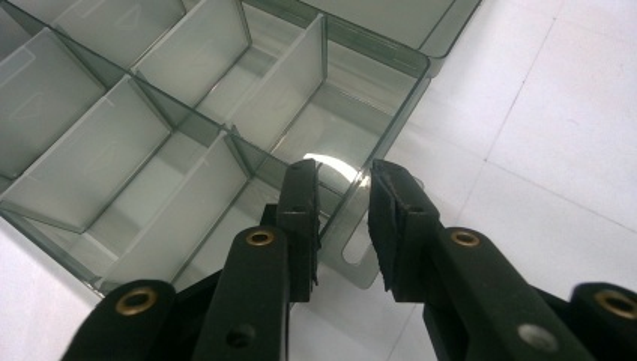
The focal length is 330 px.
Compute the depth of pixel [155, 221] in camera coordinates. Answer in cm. The depth is 10.3 cm.
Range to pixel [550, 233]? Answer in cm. That's 13.8 cm.
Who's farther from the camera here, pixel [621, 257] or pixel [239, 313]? That would be pixel [621, 257].
